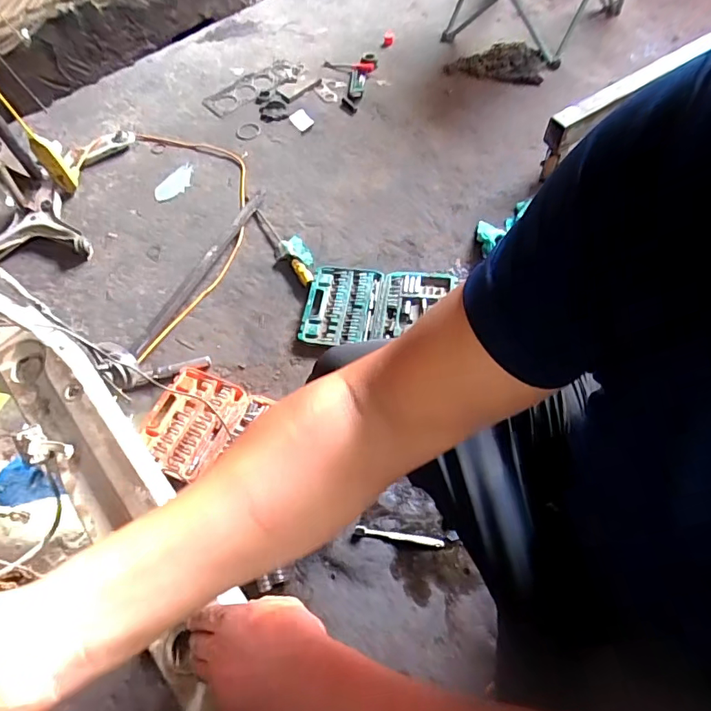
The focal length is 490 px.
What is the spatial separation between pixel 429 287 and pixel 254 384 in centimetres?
52.5

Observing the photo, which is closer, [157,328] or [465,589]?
[465,589]

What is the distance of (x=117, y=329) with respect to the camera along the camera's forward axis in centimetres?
135.4

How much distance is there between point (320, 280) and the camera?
134.1cm

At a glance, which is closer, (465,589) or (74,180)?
(465,589)

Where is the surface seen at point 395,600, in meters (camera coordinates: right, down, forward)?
(0.080, 0.485, 0.961)

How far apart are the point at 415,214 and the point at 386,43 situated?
2.860ft

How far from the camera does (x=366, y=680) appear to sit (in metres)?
0.376

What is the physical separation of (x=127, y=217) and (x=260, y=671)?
1.490 metres

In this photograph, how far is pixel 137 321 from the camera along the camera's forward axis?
135.4 centimetres

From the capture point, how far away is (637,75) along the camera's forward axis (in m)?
1.329

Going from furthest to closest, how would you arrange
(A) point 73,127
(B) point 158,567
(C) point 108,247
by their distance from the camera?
(A) point 73,127, (C) point 108,247, (B) point 158,567

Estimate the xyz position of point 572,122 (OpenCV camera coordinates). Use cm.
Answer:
(59.5, -63.9, 133.4)

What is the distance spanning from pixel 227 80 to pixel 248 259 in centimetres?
89.9

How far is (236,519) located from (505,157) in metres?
1.500

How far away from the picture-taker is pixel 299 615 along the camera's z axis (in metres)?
0.443

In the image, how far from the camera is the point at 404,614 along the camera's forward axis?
949 mm

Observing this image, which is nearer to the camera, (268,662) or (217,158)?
(268,662)

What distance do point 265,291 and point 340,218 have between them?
0.334 m

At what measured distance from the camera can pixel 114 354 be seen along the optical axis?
0.951 m

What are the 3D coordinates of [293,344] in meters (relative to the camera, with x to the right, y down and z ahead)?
(-0.161, -0.030, 1.272)

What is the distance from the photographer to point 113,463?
0.600 meters

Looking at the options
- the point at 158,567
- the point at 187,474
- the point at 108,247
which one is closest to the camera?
the point at 158,567
